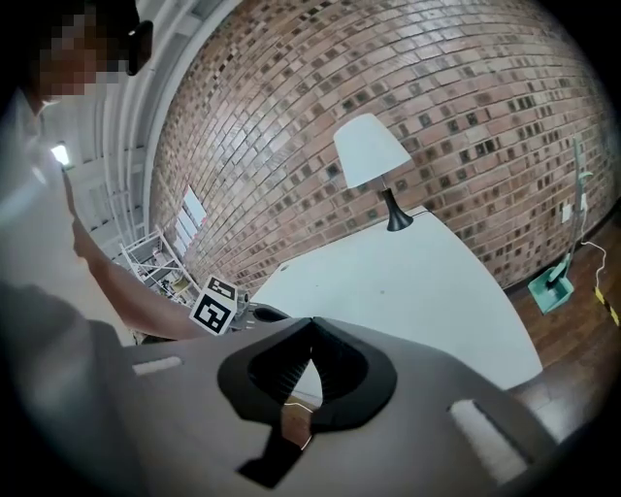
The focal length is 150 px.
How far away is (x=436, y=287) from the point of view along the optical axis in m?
0.203

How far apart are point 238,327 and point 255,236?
763 millimetres

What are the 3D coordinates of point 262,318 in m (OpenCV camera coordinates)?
(-0.097, 0.141, 0.265)

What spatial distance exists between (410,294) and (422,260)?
97mm

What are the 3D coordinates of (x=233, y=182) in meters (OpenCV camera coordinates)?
(-0.462, -0.388, 0.762)

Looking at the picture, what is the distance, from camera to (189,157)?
2.595 feet

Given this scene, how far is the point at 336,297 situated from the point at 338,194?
1.441 ft

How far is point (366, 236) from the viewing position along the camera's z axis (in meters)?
0.556

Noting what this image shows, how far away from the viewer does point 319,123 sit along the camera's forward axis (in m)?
0.482

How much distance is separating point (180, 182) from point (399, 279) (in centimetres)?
159.9

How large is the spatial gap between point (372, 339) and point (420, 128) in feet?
2.188

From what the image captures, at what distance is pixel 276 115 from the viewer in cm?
51.2

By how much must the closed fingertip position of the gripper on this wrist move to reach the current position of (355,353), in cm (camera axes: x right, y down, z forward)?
(2.9, 0.0, -4.4)

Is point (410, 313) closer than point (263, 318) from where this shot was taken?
Yes

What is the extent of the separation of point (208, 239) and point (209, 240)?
0.59 inches

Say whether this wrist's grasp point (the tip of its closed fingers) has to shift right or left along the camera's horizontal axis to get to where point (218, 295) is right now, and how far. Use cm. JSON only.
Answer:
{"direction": "left", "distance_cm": 14.1}

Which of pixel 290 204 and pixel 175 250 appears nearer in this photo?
pixel 290 204

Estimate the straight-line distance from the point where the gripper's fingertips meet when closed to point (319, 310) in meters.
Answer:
0.257

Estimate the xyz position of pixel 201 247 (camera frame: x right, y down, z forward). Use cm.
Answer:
(-110.3, -0.5, 126.3)

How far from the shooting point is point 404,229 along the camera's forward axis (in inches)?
16.92

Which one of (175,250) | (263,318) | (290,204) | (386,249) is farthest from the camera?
(175,250)

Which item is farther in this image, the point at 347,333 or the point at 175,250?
the point at 175,250

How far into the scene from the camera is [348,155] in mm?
374

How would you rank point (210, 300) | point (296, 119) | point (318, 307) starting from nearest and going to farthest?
point (210, 300)
point (318, 307)
point (296, 119)

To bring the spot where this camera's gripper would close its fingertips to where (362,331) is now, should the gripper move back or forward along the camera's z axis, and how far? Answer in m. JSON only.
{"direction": "back", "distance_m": 0.025}

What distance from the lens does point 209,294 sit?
0.637 ft

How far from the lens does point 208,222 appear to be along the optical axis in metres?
1.036
